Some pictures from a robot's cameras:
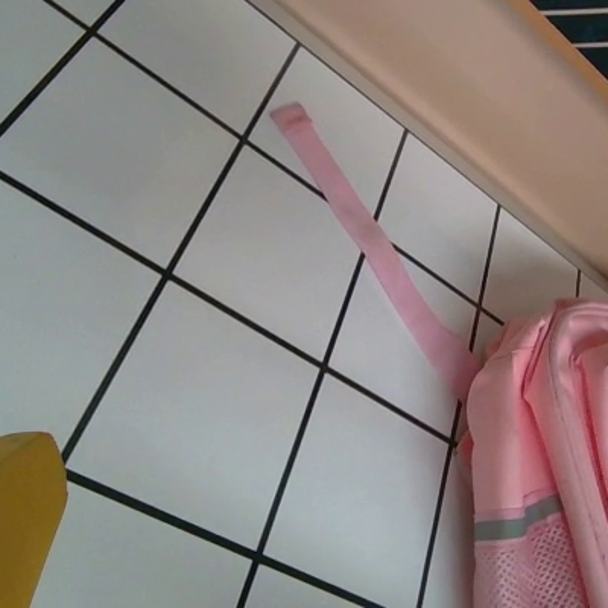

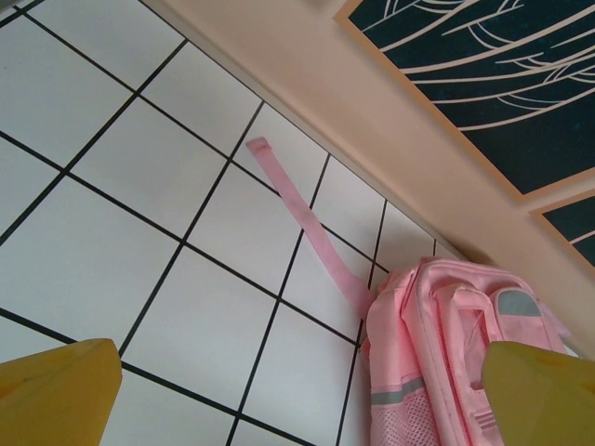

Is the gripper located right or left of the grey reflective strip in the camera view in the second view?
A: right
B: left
B

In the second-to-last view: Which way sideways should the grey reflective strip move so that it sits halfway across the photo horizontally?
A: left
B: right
A

